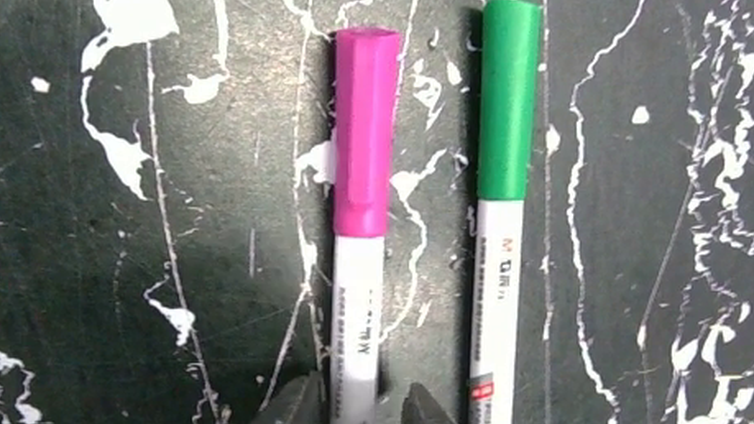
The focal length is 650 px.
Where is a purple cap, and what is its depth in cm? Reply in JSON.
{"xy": [367, 51], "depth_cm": 12.0}
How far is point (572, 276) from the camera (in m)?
0.168
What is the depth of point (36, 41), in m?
0.113
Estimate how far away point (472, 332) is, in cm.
15.7
